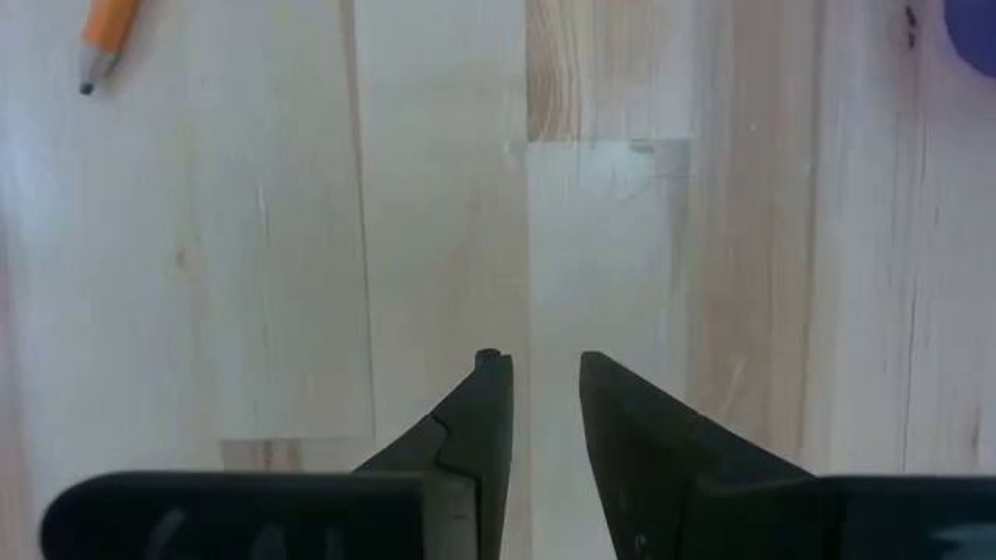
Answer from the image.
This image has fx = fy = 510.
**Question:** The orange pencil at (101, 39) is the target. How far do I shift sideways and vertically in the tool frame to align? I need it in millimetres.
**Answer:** 109 millimetres left, then 69 millimetres up

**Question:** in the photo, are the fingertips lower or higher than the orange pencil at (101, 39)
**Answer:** lower

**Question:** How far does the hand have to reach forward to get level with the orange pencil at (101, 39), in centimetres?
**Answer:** around 4.1 centimetres

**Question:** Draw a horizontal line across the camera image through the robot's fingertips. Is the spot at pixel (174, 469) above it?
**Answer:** no

